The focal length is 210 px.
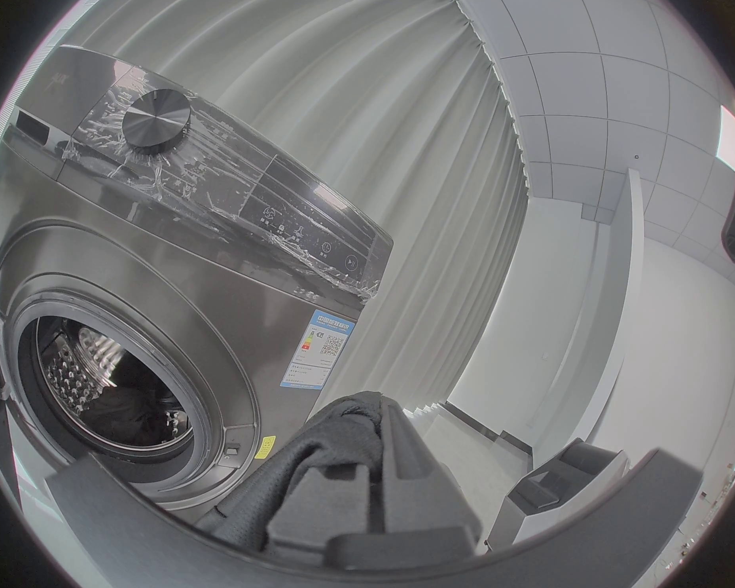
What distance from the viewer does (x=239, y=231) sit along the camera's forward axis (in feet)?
0.516

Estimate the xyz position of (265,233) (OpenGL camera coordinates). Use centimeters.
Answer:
(-9.2, 5.4, -17.0)

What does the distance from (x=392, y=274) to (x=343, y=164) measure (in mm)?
498

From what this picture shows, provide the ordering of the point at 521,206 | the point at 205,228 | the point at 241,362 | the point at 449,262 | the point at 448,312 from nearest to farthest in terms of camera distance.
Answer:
the point at 205,228
the point at 241,362
the point at 449,262
the point at 448,312
the point at 521,206

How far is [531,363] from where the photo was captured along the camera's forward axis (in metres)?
1.796

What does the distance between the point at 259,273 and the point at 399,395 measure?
1489mm

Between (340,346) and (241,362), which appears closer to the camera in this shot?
(241,362)

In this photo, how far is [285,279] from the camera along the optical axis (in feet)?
0.663

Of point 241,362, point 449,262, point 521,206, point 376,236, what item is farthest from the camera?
point 521,206

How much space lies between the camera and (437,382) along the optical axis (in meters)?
1.743

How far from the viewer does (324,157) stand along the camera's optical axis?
60.4 cm

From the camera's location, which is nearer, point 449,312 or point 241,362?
point 241,362

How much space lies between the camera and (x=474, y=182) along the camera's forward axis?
43.56 inches

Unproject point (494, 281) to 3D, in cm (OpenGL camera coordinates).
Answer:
(129.5, 12.3, -189.5)

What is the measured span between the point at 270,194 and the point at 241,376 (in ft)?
0.645

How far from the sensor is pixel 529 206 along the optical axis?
7.148 ft

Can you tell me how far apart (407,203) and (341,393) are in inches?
39.86

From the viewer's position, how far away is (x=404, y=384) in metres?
1.404

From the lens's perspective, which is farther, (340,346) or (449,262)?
(449,262)

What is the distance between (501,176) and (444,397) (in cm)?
226.6

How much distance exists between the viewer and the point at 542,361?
5.711 ft

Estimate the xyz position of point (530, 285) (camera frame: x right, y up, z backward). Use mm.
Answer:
(1897, 93, -2007)

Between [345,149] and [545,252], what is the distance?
8.579ft
